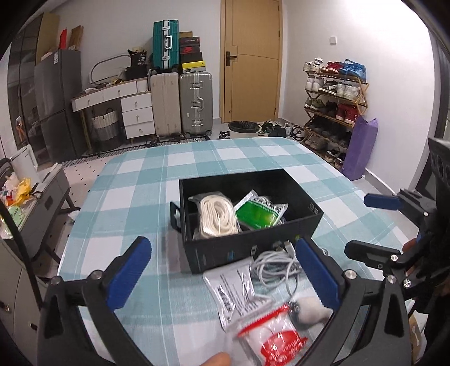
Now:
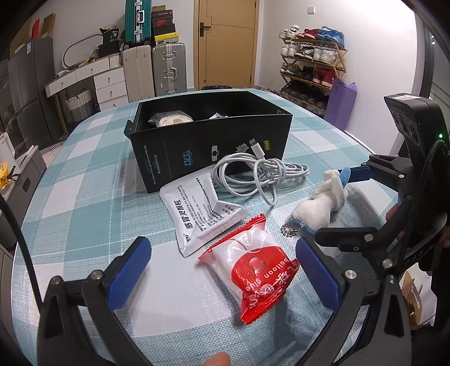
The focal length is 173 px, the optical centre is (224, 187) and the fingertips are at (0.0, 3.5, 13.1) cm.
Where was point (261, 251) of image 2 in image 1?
[282, 334]
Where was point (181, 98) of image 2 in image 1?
[220, 177]
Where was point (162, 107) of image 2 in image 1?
[203, 186]
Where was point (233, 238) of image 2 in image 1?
[264, 325]
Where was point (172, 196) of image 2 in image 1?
[216, 283]
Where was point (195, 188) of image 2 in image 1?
[235, 278]
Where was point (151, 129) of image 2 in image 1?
[203, 237]
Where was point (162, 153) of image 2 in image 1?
[209, 253]
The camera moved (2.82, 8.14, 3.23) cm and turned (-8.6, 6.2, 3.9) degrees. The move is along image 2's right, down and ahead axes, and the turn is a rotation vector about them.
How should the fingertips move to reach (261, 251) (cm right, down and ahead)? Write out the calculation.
Match in image 1: (282, 334)
Lens distortion: too large to triangulate
Depth ≈ 11.9 cm
Right of the camera ≈ 2.8 cm
Down from the camera ≈ 4.7 cm
From the fingertips = (right, down, depth) − fingertips = (2.8, 4.7, 11.9) − (0.0, 3.5, 13.1) = (2.8, 1.2, -1.2) cm
Would the fingertips close on that exact spot? maybe
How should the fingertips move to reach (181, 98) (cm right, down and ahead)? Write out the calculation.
Match in image 1: (220, 177)
Lens distortion: too large to triangulate
Depth ≈ 23.3 cm
Right of the camera ≈ -6.5 cm
Down from the camera ≈ -13.6 cm
From the fingertips = (right, down, depth) − fingertips = (-6.5, -13.6, 23.3) − (0.0, 3.5, 13.1) = (-6.5, -17.1, 10.2) cm
Would the fingertips close on that exact spot? no
